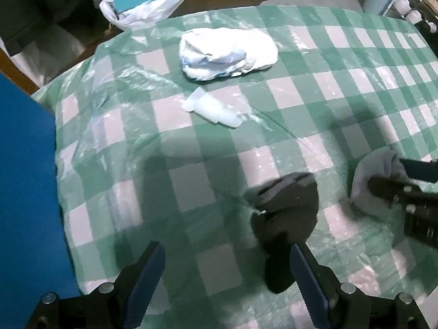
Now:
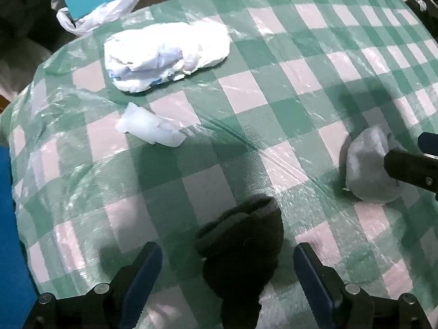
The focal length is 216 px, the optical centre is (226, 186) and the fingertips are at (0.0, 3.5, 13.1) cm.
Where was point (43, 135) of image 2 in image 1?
[106, 104]
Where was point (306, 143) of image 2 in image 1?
[333, 137]
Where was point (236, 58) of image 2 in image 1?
[279, 65]
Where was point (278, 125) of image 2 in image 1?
[312, 121]
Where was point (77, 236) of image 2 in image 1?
[136, 194]
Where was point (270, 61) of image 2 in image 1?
[305, 71]
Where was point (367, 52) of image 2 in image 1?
[380, 70]
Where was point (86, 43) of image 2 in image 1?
[149, 32]
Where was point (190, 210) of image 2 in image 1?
[243, 180]
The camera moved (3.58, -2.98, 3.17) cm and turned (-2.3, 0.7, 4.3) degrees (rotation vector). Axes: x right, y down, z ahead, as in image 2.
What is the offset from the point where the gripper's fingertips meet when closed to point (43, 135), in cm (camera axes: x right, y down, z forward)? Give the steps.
In image 1: (106, 104)
Lens distortion: too large to triangulate
Estimated depth ≈ 12.7 cm
Right of the camera ≈ -15.1 cm
Down from the camera ≈ -4.2 cm
Offset = (right, down, depth) − fingertips = (-15.1, -4.2, 12.7) − (0.0, 3.5, 13.1) = (-15.1, -7.7, -0.4) cm
If I closed now, would that point be between the fingertips? no
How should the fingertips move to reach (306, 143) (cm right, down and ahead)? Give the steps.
In image 1: (333, 137)
Lens distortion: too large to triangulate
Estimated depth ≈ 16.0 cm
Right of the camera ≈ 6.3 cm
Down from the camera ≈ -3.4 cm
Offset = (right, down, depth) − fingertips = (6.3, -3.4, 16.0) − (0.0, 3.5, 13.1) = (6.3, -6.9, 2.9) cm
If I closed now, would that point be between the fingertips? no
